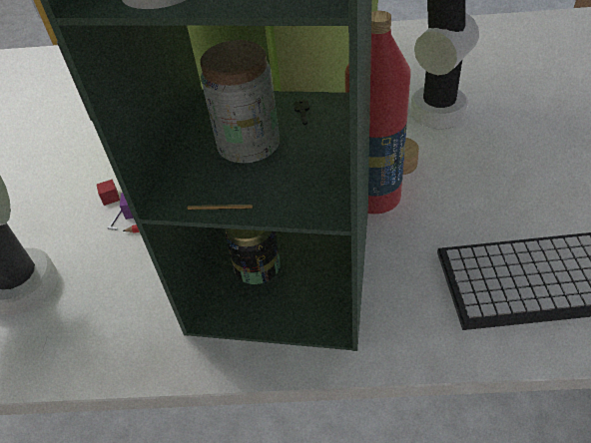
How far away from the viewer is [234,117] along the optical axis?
55.6 cm

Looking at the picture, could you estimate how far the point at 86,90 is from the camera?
0.45 metres

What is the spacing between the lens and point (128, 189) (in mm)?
533

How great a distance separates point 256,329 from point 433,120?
0.51 meters

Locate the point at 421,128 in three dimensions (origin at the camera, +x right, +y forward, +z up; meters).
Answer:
(0.234, 0.988, 0.173)

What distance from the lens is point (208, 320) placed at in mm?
737

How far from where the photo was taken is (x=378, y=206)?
0.84 meters

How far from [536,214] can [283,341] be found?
1.438 feet

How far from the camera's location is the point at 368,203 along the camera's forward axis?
0.84 metres

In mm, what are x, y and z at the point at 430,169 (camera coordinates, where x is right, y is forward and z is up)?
(231, 912, 89)

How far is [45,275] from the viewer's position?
30.67 inches

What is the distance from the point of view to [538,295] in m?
0.71

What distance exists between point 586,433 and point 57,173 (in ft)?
4.93

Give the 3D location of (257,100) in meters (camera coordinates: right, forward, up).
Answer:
(-0.039, 0.548, 0.125)

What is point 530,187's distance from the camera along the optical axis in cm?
86.4

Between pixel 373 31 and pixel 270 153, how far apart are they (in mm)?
208
